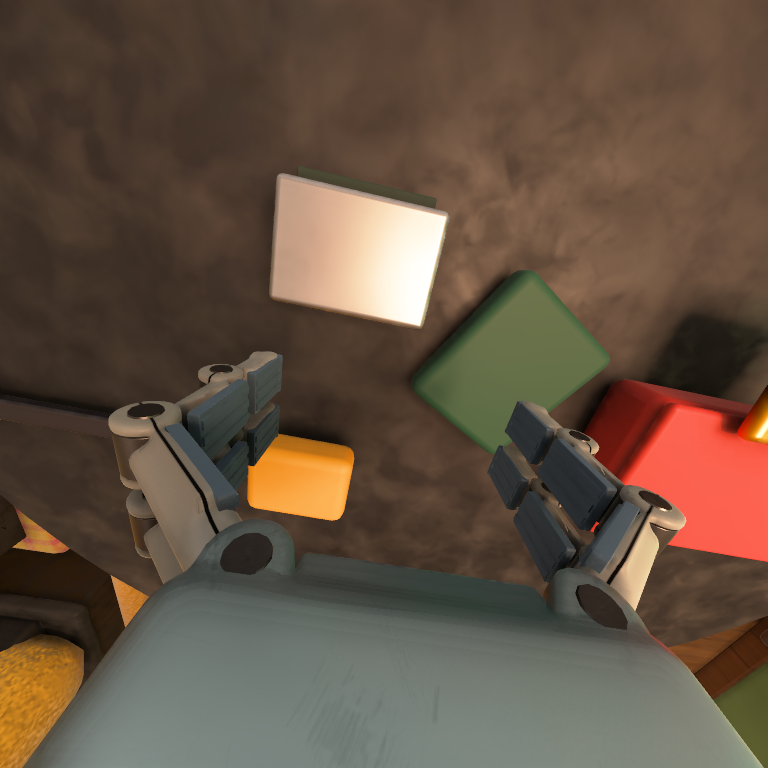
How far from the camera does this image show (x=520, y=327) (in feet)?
0.686

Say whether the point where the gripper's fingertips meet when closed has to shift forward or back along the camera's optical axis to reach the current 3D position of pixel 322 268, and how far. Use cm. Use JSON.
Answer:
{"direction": "forward", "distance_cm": 3.4}

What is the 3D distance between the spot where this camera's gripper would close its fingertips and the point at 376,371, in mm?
114

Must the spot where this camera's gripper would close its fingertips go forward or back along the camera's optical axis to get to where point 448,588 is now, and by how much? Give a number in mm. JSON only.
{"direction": "back", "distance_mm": 98}

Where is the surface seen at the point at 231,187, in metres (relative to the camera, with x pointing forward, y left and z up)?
(0.203, 0.113, 0.145)

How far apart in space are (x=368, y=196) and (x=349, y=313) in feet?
0.233

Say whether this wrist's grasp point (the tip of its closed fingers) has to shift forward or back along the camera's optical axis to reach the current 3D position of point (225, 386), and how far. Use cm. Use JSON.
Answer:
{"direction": "back", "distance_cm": 5.2}

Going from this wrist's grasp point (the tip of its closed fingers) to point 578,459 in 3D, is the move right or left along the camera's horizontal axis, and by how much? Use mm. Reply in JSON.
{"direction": "right", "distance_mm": 64}

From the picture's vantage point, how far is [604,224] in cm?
20.8

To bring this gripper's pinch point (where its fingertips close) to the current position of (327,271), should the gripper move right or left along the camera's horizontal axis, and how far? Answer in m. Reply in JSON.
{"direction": "left", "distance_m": 0.042}

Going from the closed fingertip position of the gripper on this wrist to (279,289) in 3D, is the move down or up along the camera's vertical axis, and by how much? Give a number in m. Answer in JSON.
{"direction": "up", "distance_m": 0.082}

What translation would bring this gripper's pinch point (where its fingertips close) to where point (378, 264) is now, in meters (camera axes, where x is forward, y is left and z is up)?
(0.033, 0.009, 0.097)

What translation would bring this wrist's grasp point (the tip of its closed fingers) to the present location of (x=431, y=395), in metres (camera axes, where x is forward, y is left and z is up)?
(0.084, -0.035, 0.008)

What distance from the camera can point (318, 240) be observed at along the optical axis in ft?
0.577

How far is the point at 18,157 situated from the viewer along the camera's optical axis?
0.199 m

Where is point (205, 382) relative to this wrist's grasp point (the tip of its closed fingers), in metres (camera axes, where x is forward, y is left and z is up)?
(-0.049, 0.069, 0.019)

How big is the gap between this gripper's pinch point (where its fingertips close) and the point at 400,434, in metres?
0.140

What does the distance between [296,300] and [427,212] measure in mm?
101

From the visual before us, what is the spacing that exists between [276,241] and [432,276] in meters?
0.103

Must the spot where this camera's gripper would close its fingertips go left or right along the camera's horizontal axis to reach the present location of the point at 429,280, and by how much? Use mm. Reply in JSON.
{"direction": "right", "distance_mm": 25}
